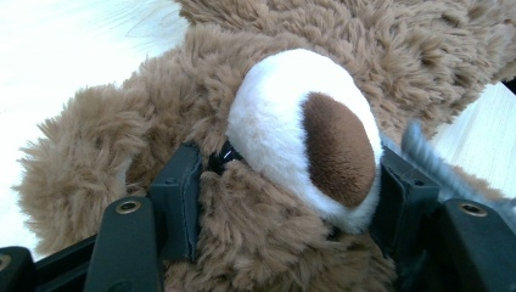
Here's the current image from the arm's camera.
If this photo were flipped horizontally, which side would the brown nose be on, right or left?
left
Suppose someone pokes the brown nose so it slides right in the picture; does it go away from the centre or toward the centre of the frame?
away from the centre
If objects were handed over in order from the top of the image to the bottom, which of the teddy bear or the brown nose would be handed over first?
the teddy bear
If you rotated this photo by 180 degrees, would the brown nose be the lower of the two, compared with the teddy bear?
no
